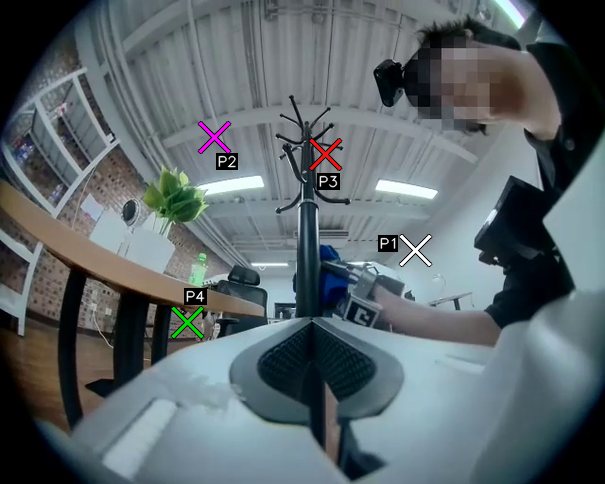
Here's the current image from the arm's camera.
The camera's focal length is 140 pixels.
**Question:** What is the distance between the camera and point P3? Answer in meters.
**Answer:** 2.06 metres

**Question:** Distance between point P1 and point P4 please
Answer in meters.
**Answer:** 6.03 metres

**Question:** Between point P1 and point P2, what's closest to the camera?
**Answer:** point P2

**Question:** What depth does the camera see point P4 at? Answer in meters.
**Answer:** 2.41 metres

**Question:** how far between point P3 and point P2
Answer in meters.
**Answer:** 1.79 metres

